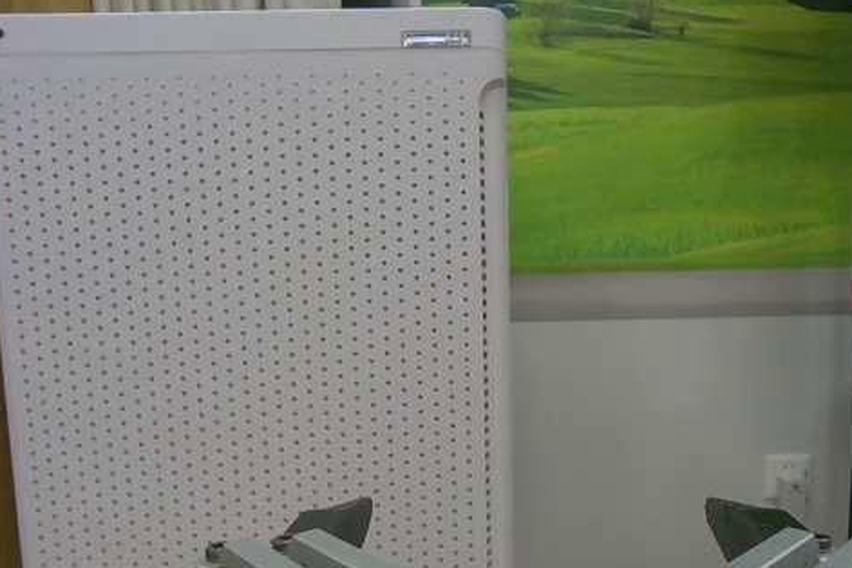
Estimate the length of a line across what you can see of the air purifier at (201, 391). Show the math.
Real size ≈ 55.2 cm
Edge pixels: (6, 395), (508, 387)
Apparent size = √((508 − 6)² + (395 − 387)²) = 502 px
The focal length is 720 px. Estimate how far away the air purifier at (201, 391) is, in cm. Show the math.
Depth = focal length × real size / apparent size = 720 × 55.2 / 502 = 79.2 cm
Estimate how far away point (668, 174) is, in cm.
126.4
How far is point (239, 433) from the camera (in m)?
0.782
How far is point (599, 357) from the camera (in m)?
1.309
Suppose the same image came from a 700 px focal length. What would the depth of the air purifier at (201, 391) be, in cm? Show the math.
Depth = focal length × real size / apparent size = 700 × 55.2 / 502 = 77.0 cm
